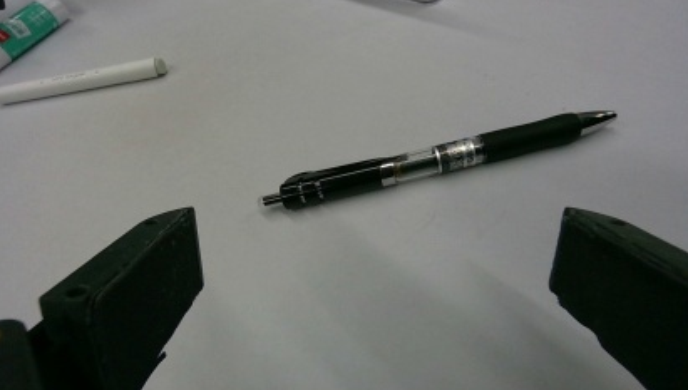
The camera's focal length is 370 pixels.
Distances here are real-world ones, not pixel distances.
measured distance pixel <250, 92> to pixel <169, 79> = 72 millimetres
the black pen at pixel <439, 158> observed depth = 149 millimetres
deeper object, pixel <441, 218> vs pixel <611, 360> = pixel <441, 218>
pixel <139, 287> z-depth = 67 millimetres
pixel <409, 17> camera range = 230 millimetres
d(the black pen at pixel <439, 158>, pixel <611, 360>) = 86 millimetres
